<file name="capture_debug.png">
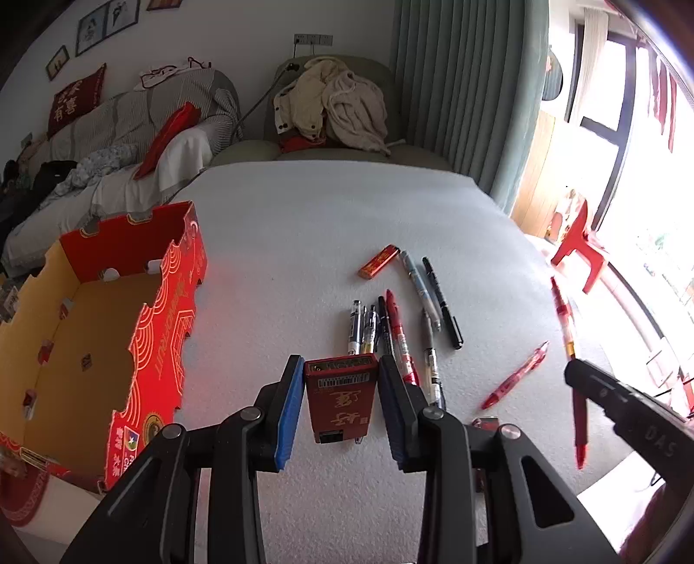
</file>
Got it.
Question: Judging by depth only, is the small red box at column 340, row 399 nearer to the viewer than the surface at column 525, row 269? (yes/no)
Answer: yes

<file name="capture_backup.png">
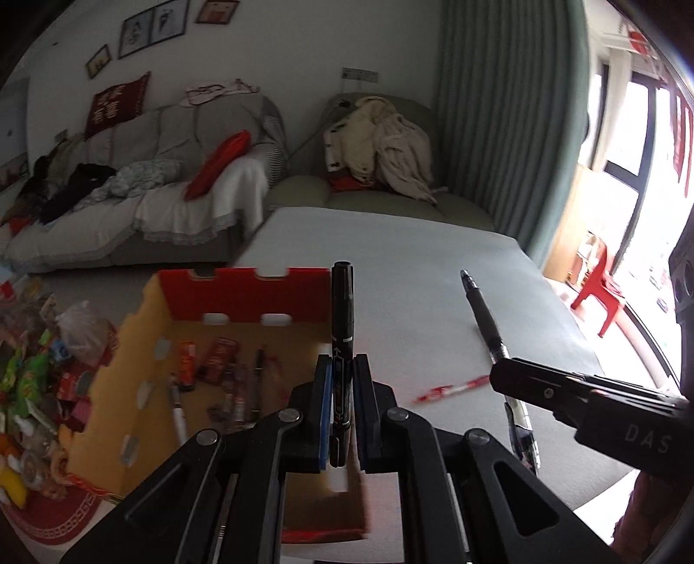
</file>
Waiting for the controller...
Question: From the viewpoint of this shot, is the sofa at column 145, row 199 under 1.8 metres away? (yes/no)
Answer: yes

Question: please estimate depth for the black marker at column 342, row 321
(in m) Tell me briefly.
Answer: About 0.107 metres from the camera.

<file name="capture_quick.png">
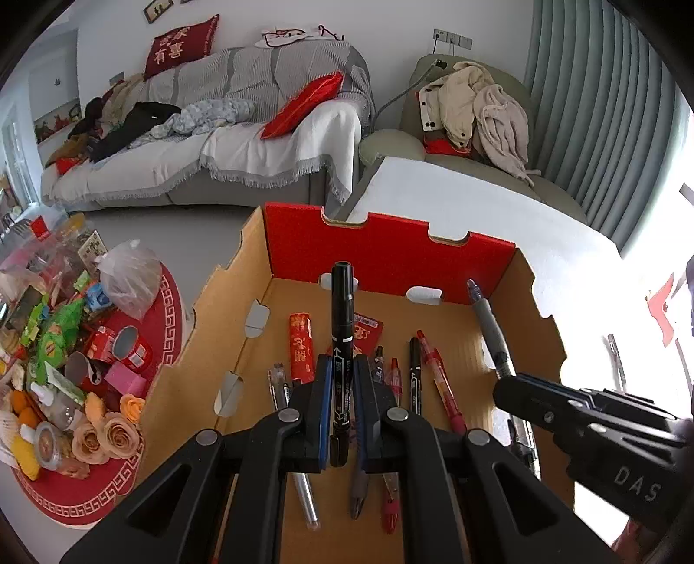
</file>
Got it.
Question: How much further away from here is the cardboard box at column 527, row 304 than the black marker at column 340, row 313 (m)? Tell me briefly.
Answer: Depth difference is 0.075 metres.

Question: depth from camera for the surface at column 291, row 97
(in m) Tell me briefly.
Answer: Its depth is about 1.136 metres.

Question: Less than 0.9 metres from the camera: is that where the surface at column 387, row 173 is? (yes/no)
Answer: yes

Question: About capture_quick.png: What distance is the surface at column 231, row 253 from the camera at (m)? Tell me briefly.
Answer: Looks like 1.044 metres.

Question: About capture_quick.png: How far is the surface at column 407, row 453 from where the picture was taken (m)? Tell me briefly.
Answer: The depth is 0.061 metres.

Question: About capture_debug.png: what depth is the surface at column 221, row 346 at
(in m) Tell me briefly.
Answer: Estimated at 0.233 metres.

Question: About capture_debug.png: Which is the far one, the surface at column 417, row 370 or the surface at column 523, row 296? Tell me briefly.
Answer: The surface at column 523, row 296 is further away.

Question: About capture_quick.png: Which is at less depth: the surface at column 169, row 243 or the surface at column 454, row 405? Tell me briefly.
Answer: The surface at column 454, row 405.

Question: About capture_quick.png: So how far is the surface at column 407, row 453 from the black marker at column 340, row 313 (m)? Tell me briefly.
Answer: Roughly 0.061 metres in a straight line.

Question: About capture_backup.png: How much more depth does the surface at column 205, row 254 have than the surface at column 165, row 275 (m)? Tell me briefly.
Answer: Looks like 0.819 metres.

